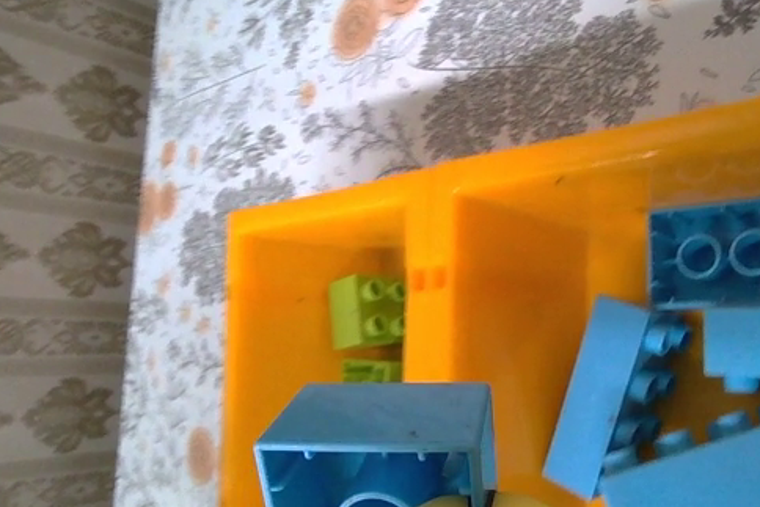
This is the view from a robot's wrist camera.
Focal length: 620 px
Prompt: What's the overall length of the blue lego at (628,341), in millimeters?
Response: Approximately 62 mm

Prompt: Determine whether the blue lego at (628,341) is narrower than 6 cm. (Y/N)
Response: Y

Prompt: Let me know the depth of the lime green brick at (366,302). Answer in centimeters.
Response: Approximately 27.6 cm

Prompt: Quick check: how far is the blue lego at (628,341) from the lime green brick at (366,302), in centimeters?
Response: Approximately 12.9 cm

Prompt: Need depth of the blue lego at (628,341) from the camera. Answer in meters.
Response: Approximately 0.189 m

